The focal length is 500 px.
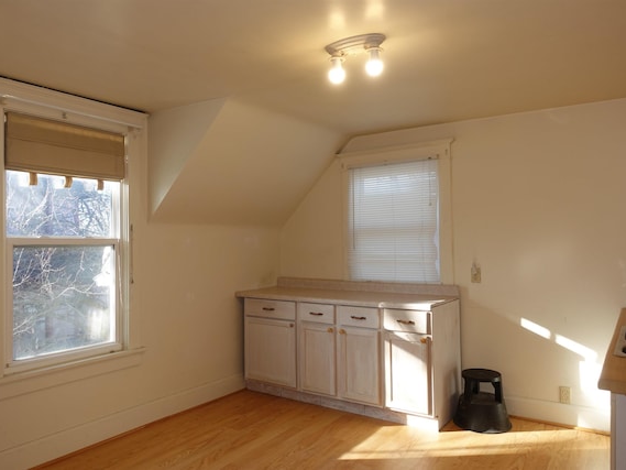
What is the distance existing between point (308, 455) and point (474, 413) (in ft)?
4.00

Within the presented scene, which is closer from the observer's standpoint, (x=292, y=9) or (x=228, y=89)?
(x=292, y=9)

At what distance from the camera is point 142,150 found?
12.0 feet

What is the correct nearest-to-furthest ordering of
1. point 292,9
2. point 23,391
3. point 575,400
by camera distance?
point 292,9
point 23,391
point 575,400

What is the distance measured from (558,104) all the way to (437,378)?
2.09m

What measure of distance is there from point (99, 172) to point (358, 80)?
1812 mm

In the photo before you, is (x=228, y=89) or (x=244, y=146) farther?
(x=244, y=146)

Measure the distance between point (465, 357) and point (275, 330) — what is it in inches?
61.0

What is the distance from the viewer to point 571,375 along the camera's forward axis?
3.53 metres

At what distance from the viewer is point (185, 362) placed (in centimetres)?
398

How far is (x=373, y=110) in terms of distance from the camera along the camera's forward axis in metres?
3.64

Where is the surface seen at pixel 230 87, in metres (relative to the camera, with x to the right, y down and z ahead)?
(-0.50, -0.90, 3.04)

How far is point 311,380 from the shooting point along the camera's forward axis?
400 centimetres

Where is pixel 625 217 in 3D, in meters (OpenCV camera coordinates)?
(2.10, -0.12, 3.35)

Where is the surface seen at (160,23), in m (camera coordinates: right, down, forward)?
(-0.65, -0.90, 2.12)

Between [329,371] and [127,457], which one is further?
[329,371]

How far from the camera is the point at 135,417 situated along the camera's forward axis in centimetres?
357

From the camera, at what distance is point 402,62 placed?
8.66 ft

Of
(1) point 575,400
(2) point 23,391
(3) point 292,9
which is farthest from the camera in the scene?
(1) point 575,400

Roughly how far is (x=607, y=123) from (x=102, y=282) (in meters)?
3.64

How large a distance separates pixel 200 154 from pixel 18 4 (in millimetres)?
1613

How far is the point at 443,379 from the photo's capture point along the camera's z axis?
3587 millimetres

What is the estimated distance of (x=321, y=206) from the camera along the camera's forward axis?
470cm
